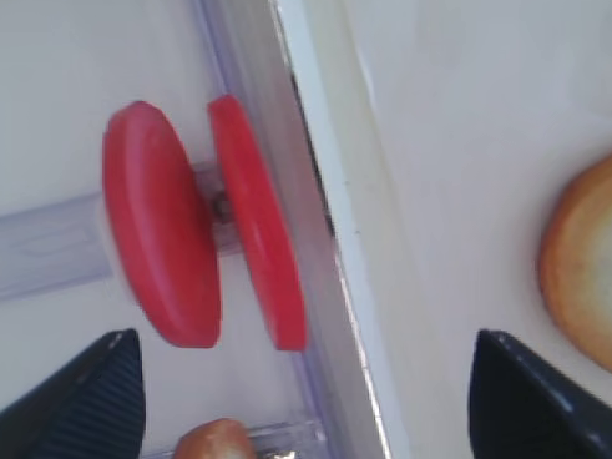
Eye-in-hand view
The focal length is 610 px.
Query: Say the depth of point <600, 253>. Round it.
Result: 24 cm
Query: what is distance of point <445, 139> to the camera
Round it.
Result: 23 cm
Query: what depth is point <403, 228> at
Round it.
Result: 24 cm
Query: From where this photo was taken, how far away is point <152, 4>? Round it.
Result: 22 cm
